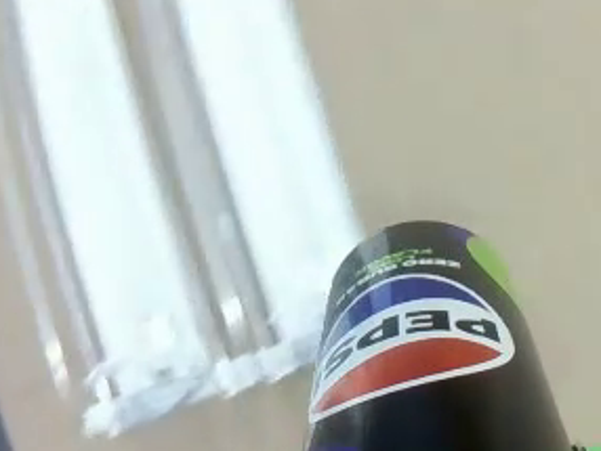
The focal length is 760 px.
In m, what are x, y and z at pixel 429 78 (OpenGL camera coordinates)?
(0.081, 0.095, -0.478)

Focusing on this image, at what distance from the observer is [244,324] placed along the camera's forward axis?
486 mm

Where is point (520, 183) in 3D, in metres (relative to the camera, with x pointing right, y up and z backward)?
(0.138, 0.028, -0.467)

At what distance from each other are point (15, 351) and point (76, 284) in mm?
70

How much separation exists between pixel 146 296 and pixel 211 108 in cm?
13.0

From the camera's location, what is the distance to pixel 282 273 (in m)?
0.48

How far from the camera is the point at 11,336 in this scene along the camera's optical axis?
0.51 metres

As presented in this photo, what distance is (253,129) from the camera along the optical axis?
1.600 feet

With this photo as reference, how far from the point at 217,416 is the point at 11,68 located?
28.6cm

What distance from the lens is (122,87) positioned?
0.50 m

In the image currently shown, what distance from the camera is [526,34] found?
470 mm

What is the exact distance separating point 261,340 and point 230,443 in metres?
0.07

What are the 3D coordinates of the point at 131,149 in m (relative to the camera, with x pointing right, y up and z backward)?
(-0.114, 0.051, -0.501)

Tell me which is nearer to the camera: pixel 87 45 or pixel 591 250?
pixel 591 250

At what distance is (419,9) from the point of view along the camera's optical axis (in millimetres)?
480

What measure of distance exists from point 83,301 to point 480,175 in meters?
0.28

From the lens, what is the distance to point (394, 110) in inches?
18.91

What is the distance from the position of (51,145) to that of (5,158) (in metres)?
0.04

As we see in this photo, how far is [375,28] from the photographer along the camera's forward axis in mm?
484
